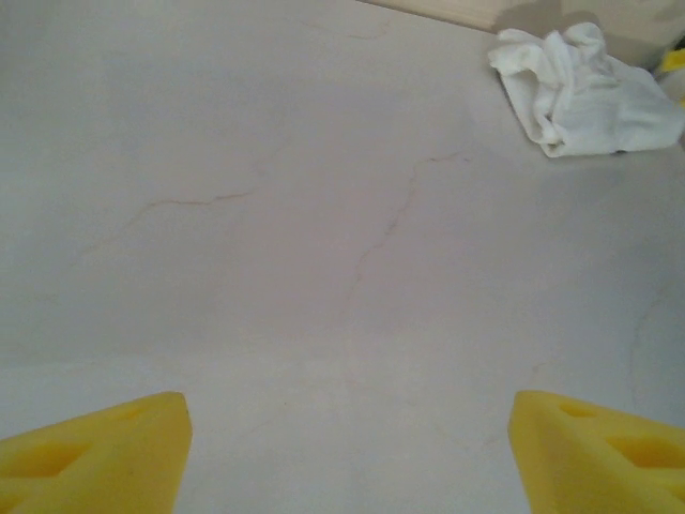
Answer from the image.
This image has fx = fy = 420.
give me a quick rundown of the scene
The camera looks down on a pale, marble-look surface with thin brownish veins, mostly empty. A crumpled white cloth-like item sits near the top right, by a beige edge along the top. Two yellow gripper fingers poke in from the bottom corners, and a bit of something yellow shows at the right edge.
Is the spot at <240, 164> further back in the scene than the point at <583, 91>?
no
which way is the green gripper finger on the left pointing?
The finger on the left is yellow, not green, and it points up and inward from the bottom left corner.
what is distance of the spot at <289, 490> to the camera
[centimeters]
24.2 cm
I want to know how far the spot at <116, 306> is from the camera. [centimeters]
25.5 cm
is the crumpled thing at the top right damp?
Can't tell from a photo whether it's damp or dry.
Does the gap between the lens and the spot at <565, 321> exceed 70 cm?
no
